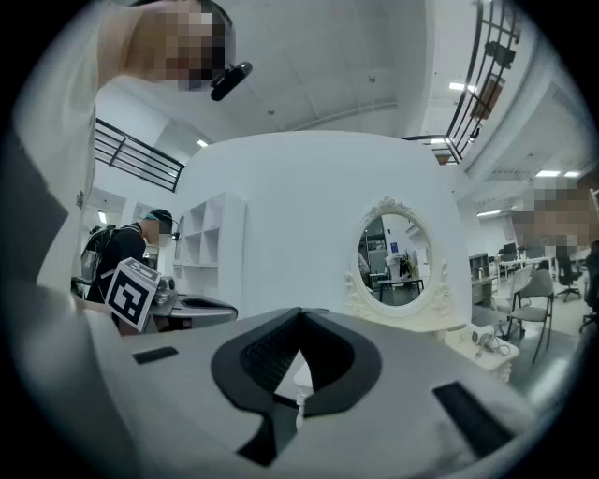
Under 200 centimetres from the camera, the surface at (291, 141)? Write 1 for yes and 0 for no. 1
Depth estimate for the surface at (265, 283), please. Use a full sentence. The distance between the lens and the surface at (265, 283) is 109.6 centimetres.
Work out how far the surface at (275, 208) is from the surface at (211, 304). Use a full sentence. distance from the surface at (275, 208) to the surface at (211, 304) is roughly 104.9 centimetres
